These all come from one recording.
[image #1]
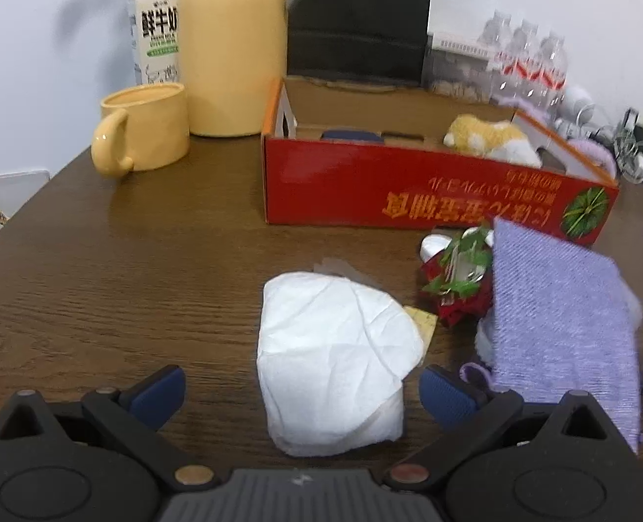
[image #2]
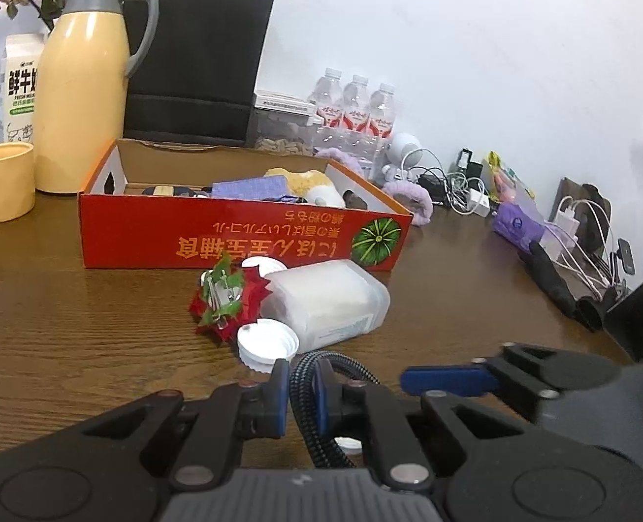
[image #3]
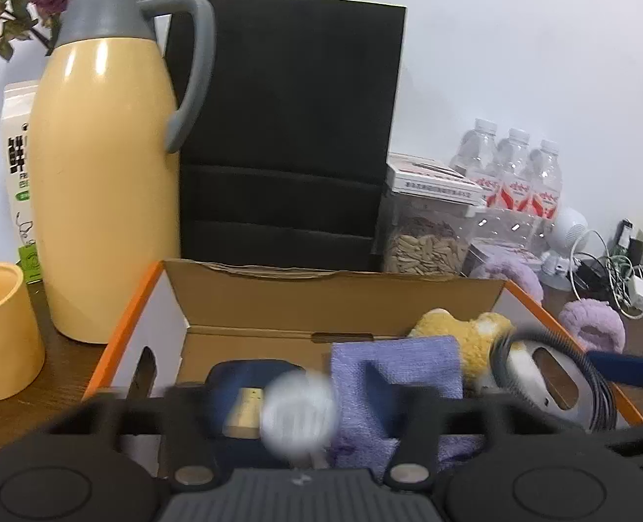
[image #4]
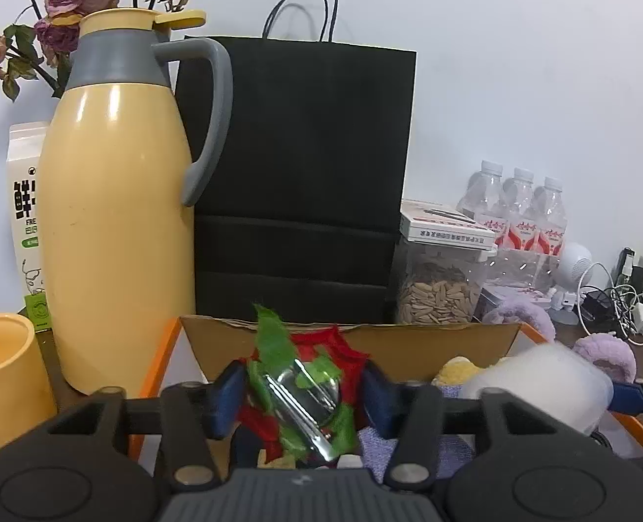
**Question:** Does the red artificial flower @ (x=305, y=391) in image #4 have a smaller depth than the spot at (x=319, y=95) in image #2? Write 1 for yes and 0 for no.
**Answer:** 1

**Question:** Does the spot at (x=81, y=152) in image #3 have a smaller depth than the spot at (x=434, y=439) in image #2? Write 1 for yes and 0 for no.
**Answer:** 0

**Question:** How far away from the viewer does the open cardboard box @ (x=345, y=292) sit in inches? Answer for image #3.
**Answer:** 12.3 inches

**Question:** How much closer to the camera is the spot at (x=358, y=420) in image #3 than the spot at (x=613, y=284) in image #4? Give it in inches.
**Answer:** 14.8 inches

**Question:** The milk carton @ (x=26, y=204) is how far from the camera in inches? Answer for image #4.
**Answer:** 11.2 inches

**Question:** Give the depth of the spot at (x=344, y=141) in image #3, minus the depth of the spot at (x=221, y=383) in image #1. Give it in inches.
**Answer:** 8.1 inches

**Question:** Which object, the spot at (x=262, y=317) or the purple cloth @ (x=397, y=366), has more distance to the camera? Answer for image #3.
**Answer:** The spot at (x=262, y=317)

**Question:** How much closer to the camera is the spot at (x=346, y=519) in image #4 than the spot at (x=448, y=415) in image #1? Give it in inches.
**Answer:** 2.5 inches

